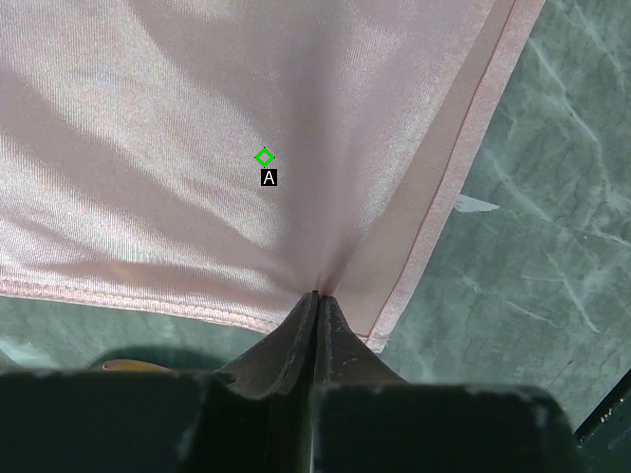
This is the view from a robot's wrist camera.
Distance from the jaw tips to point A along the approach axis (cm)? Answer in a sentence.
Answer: The along-axis distance from the fingertips to point A works out to 2.7 cm.
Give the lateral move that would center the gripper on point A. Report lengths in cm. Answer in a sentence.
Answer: The horizontal offset in the image from the tool tip to point A is 1.8 cm to the left.
